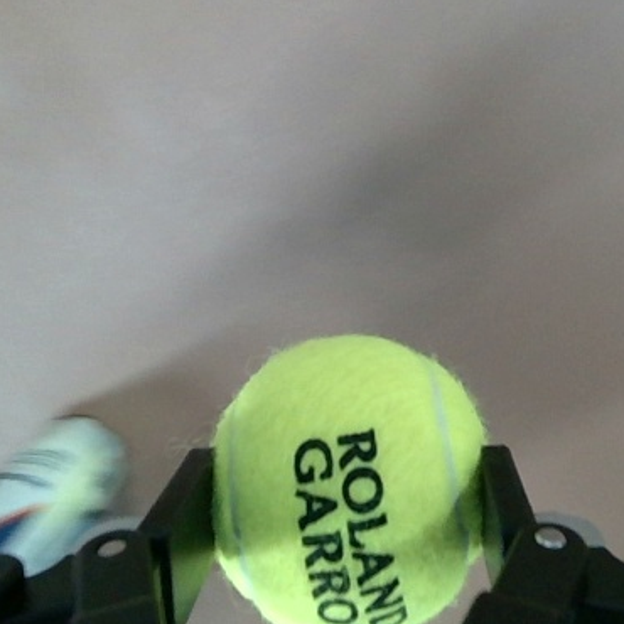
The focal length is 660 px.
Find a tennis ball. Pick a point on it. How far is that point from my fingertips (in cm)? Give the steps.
Where the fingertips would meet: at (348, 473), depth ≈ 16.4 cm
Tennis ball: at (348, 503), depth ≈ 12.9 cm
Forward = object depth - fingertip depth = 12.9 - 16.4 = -3.5 cm
Right of the fingertips ≈ 0.2 cm
Down from the fingertips ≈ -0.7 cm
Distance = sqrt(forward^2 + right^2 + down^2) = sqrt((-3.5)^2 + 0.2^2 + (-0.7)^2) = 3.6 cm
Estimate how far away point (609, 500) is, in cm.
46.5
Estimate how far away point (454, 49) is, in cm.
34.9
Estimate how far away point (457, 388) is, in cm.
15.5
